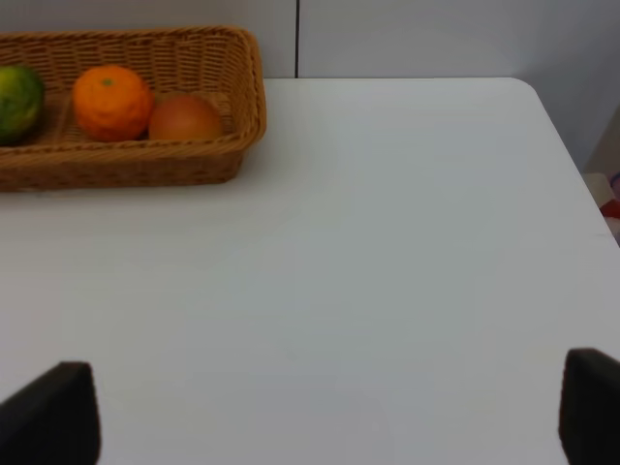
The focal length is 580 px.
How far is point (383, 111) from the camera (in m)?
0.624
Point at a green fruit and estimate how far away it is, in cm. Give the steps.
Pixel: (22, 89)
Endpoints: (22, 66), (22, 136)
Size in pixels = 136 − 66 = 70 px
True size ≈ 6.2 cm
Depth = focal length × true size / size in pixels = 580 × 6.2 / 70 = 51.4 cm
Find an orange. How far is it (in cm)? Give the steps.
Pixel: (112, 99)
Endpoints: (74, 106), (153, 99)
Size in pixels = √((153 − 74)² + (106 − 99)²) = 79 px
True size ≈ 6.9 cm
Depth = focal length × true size / size in pixels = 580 × 6.9 / 79 = 50.7 cm
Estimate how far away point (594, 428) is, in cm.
10.7
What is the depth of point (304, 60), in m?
0.645
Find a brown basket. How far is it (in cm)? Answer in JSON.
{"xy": [209, 62], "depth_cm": 61.2}
